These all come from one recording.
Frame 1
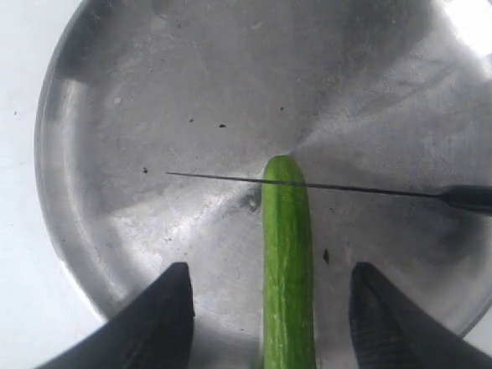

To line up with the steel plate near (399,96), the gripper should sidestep right.
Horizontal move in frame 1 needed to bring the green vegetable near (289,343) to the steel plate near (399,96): right.
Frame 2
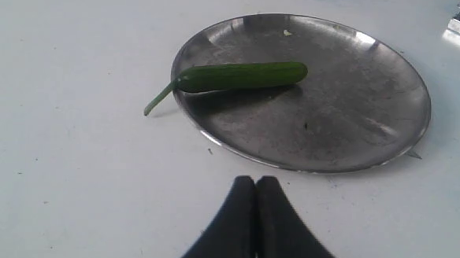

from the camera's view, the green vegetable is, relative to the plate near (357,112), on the left.
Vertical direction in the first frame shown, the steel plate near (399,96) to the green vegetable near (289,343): down.
